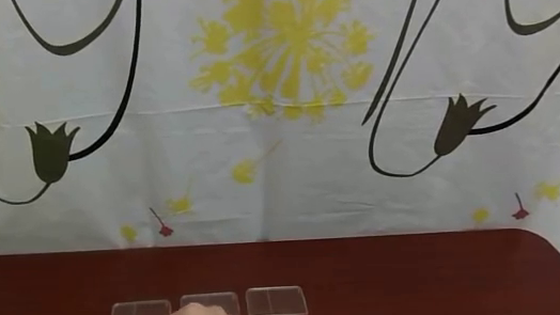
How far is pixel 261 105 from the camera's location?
72.3cm

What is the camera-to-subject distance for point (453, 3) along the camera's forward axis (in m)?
0.683

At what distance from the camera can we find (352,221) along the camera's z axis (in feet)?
2.863

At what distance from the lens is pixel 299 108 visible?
72.2 cm

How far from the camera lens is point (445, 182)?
855mm

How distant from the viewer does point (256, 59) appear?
26.89 inches

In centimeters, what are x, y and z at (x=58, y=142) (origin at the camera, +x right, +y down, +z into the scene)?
(-30.2, -2.4, 66.8)

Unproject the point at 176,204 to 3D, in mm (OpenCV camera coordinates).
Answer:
(-162, 83, 787)

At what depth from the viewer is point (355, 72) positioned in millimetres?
706

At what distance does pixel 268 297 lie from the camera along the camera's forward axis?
74.1 cm

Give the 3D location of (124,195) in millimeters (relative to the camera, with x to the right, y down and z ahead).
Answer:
(-239, 65, 763)

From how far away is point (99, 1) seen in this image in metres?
0.585

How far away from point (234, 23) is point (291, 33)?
75 mm
